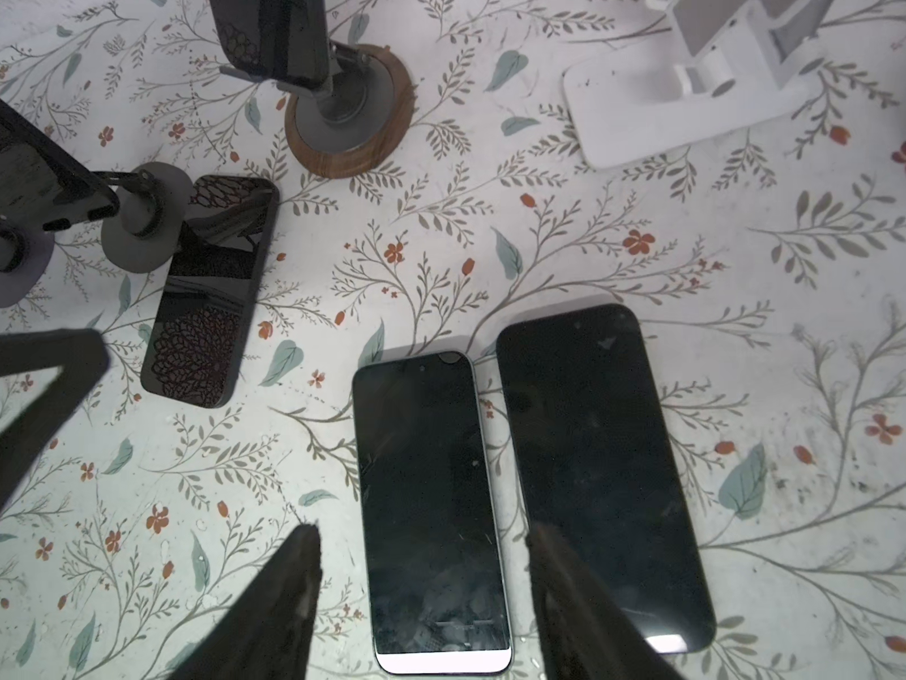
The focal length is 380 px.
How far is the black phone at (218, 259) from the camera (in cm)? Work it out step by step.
Actual size: about 14.9 cm
Opposite edges: (181, 401), (241, 177)
Size in the image = sqrt((241 - 181)^2 + (401 - 177)^2) = 232 px
Distance from the camera = focal length * actual size / size in the image = 380 * 14.9 / 232 = 24.4 cm
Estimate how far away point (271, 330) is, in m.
0.249
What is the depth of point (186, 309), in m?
0.260
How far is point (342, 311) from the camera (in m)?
0.239
